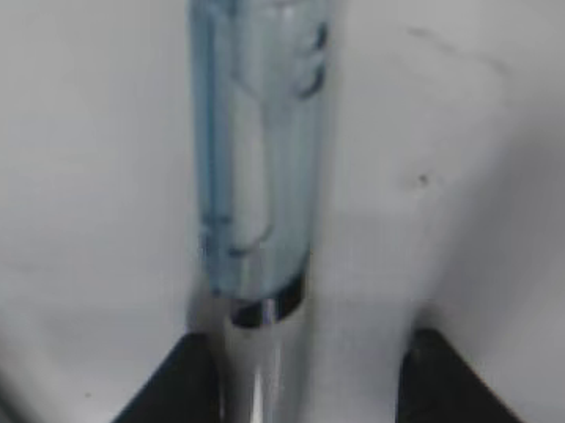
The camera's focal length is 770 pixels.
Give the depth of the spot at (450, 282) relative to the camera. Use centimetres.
Approximately 11.2cm.
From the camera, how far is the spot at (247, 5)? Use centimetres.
9.0cm, roughly.
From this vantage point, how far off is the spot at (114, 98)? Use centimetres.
I'd say 10.2cm.
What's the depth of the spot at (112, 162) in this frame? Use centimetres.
Roughly 10.7cm from the viewpoint.
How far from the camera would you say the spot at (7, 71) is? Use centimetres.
Depth: 10.2cm.
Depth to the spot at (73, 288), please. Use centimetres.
Roughly 11.9cm.
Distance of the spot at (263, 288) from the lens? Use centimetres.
Its depth is about 11.0cm.
